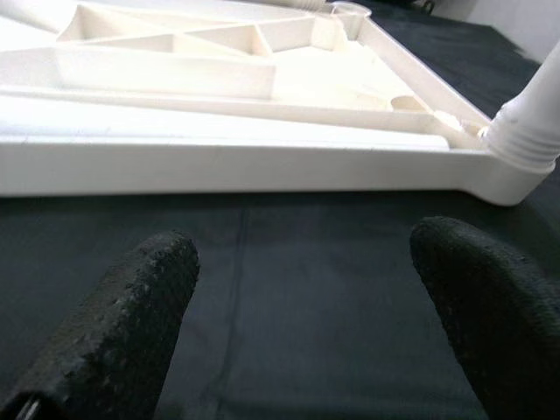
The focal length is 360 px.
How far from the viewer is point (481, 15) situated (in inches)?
32.87

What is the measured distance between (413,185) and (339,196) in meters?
0.056

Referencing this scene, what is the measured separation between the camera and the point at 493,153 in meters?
0.248

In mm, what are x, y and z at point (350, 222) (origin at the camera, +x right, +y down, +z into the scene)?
(41, 8, 216)

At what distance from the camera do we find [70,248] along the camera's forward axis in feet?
0.544

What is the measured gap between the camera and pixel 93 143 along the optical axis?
174 mm

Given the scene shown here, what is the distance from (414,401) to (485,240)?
0.099 metres

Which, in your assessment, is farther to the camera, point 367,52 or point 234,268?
point 367,52

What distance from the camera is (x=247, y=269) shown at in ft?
0.581

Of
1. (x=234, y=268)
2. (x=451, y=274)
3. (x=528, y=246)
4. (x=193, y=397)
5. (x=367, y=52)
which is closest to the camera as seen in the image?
(x=451, y=274)

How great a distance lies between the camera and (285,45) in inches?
15.46

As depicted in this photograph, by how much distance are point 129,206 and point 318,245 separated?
10.3cm

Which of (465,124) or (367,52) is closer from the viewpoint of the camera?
(465,124)

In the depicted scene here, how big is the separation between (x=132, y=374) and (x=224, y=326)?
0.305 feet

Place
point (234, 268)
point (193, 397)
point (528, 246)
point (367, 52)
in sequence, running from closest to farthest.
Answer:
1. point (193, 397)
2. point (234, 268)
3. point (528, 246)
4. point (367, 52)

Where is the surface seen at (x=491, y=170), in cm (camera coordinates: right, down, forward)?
(14.7, -2.8, 25.1)

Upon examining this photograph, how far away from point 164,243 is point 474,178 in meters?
0.242

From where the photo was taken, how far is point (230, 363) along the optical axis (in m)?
0.143

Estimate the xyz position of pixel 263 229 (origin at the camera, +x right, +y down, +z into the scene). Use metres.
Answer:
(-0.010, 0.011, 0.198)

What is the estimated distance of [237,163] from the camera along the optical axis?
203mm

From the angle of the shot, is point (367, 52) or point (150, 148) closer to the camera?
point (150, 148)

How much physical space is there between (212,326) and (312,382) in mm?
47

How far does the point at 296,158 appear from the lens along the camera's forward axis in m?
0.209
